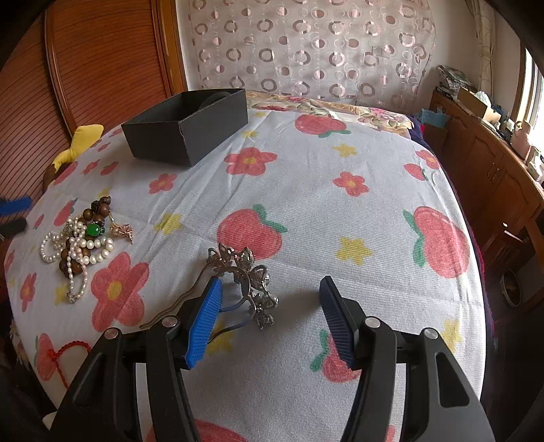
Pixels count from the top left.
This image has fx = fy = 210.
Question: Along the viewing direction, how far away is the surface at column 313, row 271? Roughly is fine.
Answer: Depth: 5 in.

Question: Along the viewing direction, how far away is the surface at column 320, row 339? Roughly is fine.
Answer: Depth: 4 in.

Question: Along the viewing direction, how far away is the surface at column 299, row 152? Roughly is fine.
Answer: Depth: 9 in.

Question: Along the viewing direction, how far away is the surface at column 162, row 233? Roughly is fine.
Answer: Depth: 6 in.

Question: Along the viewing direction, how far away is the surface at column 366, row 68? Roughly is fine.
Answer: Depth: 52 in.

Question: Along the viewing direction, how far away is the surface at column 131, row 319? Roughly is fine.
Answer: Depth: 4 in.

